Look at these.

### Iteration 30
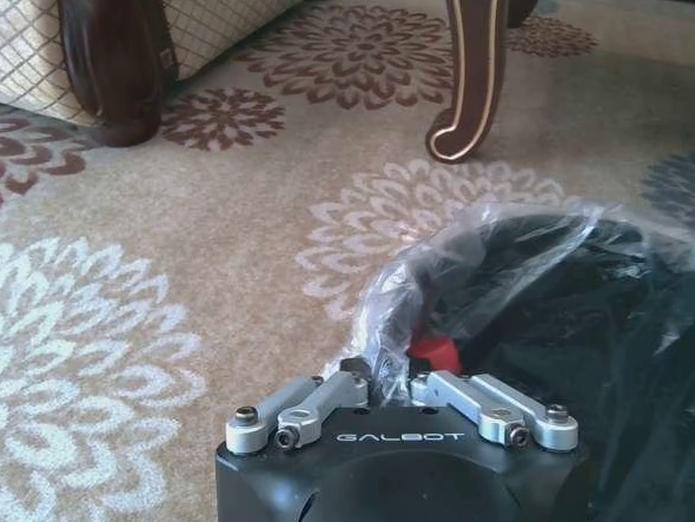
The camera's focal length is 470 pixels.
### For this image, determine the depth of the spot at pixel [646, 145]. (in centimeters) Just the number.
80.0

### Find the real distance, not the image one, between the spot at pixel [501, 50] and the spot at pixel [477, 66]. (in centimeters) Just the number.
3.6


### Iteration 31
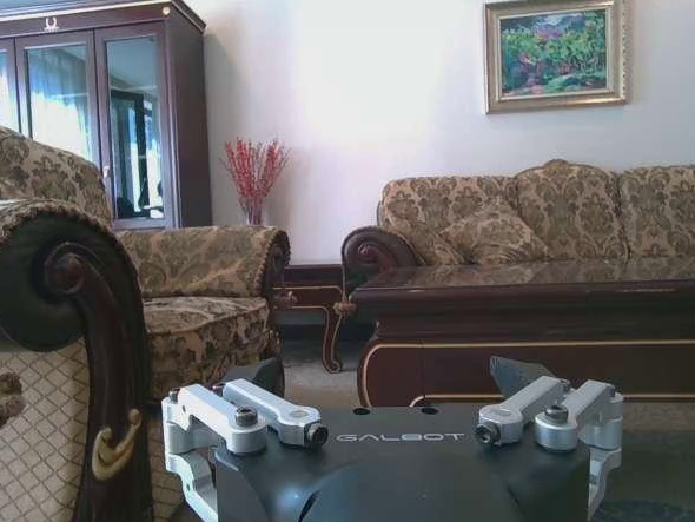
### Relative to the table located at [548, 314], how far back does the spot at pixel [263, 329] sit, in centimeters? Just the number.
55.0

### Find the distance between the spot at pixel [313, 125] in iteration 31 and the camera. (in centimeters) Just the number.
294.3

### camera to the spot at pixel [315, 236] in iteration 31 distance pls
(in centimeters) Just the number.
296.2


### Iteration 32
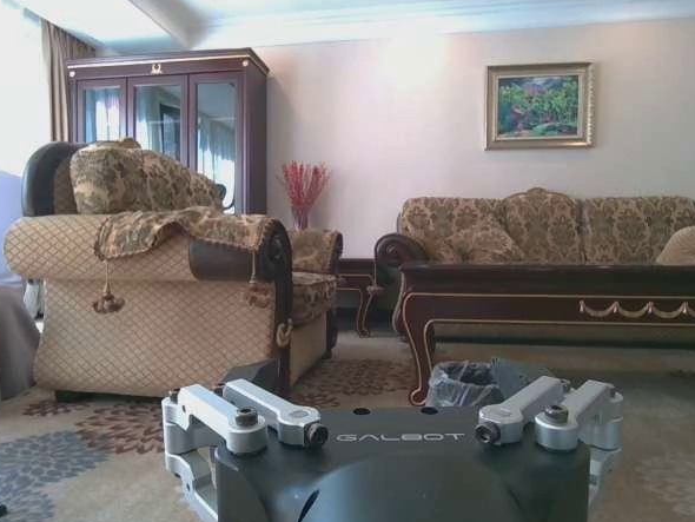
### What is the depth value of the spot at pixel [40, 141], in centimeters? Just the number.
349.6

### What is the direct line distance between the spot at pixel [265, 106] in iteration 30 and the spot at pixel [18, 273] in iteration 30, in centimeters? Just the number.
48.5

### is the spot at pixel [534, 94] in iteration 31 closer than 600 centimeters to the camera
Yes

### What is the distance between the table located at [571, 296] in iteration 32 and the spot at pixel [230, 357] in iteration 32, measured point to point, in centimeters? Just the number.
116.9

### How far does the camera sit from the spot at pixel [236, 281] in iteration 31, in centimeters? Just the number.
143.2

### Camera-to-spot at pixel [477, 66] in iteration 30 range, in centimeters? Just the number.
63.3

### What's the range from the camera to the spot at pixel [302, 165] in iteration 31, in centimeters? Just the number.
296.3

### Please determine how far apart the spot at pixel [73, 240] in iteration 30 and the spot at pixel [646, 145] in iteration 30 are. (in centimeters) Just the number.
91.8

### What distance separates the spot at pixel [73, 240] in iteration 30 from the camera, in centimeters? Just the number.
59.4

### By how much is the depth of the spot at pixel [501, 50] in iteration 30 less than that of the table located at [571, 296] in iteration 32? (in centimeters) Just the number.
93.9

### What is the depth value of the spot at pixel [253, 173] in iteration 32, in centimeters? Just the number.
363.9

